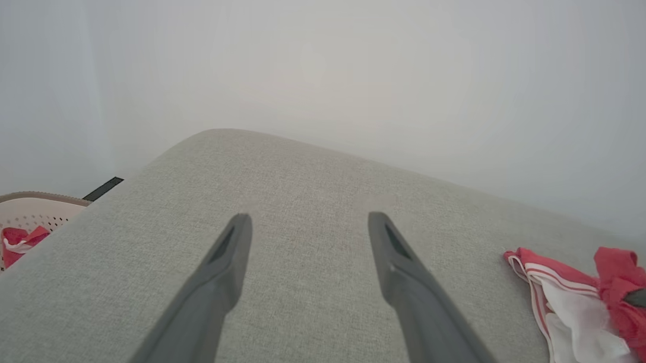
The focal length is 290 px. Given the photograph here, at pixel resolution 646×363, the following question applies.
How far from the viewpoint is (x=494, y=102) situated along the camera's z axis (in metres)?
0.517

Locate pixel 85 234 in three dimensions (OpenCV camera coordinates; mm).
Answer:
(-220, 50, 260)

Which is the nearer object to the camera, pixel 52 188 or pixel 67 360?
pixel 67 360

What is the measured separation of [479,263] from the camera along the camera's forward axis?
1.025 ft

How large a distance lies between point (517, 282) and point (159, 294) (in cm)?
33.3

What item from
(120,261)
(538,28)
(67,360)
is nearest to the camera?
(67,360)

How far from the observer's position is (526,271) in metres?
0.290

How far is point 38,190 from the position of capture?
614 millimetres

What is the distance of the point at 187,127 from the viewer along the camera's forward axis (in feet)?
2.227

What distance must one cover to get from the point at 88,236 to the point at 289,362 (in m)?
0.213

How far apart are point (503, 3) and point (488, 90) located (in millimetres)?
135

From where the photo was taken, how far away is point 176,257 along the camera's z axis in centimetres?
25.4

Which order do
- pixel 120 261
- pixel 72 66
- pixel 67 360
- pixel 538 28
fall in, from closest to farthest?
pixel 67 360, pixel 120 261, pixel 538 28, pixel 72 66

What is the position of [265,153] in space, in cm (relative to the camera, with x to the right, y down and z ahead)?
(-8.5, -4.1, 42.8)

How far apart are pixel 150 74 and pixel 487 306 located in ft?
2.397

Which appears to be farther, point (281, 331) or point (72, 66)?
point (72, 66)

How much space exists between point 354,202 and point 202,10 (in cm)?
47.5

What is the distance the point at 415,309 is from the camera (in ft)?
0.232

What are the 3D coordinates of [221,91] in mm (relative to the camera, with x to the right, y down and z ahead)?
(-219, -194, 616)

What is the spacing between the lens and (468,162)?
1.928 ft

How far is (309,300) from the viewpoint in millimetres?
245

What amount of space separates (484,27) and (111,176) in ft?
3.190

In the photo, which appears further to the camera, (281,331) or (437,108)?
(437,108)
